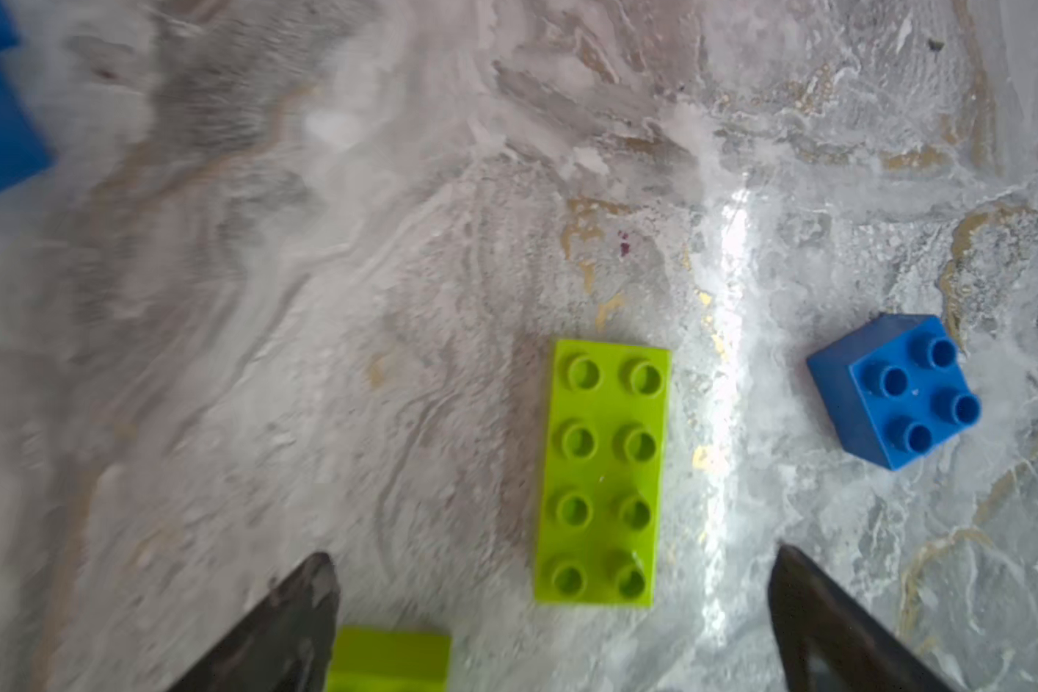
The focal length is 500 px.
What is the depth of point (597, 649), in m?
0.15
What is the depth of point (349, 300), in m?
0.14
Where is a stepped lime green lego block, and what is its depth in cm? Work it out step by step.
Location: (596, 541)
Edges: (543, 470), (659, 479)
Apparent span = √((659 − 543)² + (479 − 470)²) = 116 px
Actual span ≈ 3.1 cm
Distance = focal length × actual span ÷ apparent span = 500 × 3.1 ÷ 116 = 13.4 cm
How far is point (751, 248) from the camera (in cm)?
15.8
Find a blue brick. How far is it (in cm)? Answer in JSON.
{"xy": [890, 381], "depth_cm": 13.9}
